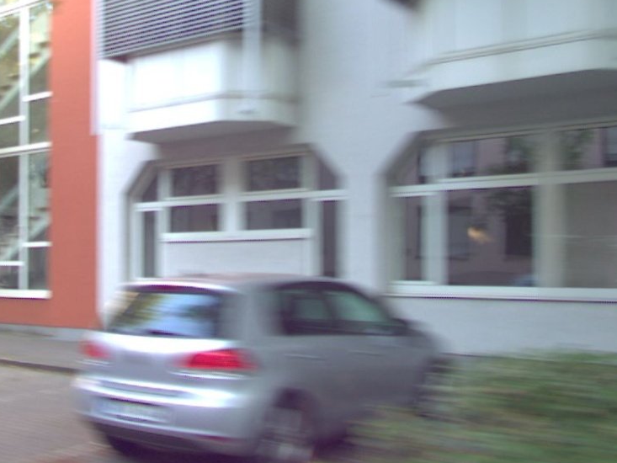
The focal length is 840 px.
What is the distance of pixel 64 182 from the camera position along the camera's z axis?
1513 cm

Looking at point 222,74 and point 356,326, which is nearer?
point 356,326

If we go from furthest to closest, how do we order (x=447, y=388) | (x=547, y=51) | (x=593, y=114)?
(x=593, y=114)
(x=547, y=51)
(x=447, y=388)

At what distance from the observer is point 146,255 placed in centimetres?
1448

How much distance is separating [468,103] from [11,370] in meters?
7.22

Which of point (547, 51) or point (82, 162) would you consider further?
point (82, 162)

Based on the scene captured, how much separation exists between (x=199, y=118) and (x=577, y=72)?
4778mm

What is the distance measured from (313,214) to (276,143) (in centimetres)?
115

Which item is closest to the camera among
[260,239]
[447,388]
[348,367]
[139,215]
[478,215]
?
[348,367]

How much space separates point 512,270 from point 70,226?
27.4ft

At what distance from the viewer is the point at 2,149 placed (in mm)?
18284

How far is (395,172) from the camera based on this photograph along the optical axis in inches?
470

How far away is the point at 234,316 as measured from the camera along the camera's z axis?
586cm

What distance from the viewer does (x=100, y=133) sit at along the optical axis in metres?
14.5

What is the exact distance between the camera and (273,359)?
5.87 meters

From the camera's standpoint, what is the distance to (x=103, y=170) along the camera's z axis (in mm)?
14255

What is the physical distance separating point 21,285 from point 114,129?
661 centimetres

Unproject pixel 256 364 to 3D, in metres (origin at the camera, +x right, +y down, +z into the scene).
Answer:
(-0.36, 0.88, 5.76)

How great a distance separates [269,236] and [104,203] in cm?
325

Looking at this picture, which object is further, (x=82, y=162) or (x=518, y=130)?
(x=82, y=162)

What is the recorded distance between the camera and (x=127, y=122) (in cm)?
1406

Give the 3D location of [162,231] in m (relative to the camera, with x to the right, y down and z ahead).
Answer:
(-2.46, 0.00, 13.98)

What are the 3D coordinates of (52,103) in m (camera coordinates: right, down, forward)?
(-5.42, -2.67, 17.29)
